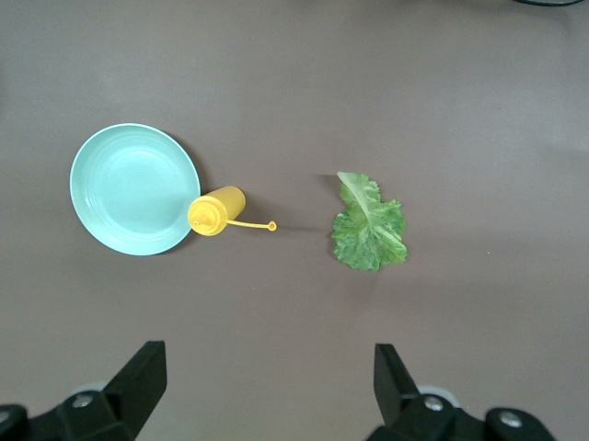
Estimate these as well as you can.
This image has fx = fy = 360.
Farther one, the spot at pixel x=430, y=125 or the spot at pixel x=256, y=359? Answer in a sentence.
Between the spot at pixel x=256, y=359 and the spot at pixel x=430, y=125, the one that lies farther from the camera is the spot at pixel x=256, y=359.

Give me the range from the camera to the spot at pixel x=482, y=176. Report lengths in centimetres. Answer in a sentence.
The depth at the spot at pixel x=482, y=176 is 53.5 cm.

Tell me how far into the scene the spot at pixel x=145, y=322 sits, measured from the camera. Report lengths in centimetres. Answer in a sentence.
The spot at pixel x=145, y=322 is at a depth of 60.1 cm.

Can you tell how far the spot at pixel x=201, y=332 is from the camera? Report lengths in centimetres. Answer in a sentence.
The camera is separated from the spot at pixel x=201, y=332 by 60.1 cm.

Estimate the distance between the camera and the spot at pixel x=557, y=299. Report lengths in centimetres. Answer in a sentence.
The spot at pixel x=557, y=299 is at a depth of 57.0 cm.

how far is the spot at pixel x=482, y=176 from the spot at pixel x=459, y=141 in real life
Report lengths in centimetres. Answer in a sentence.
The spot at pixel x=482, y=176 lies at a distance from the spot at pixel x=459, y=141 of about 6.6 cm.

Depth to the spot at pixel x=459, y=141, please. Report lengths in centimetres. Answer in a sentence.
The spot at pixel x=459, y=141 appears at a camera distance of 52.6 cm.

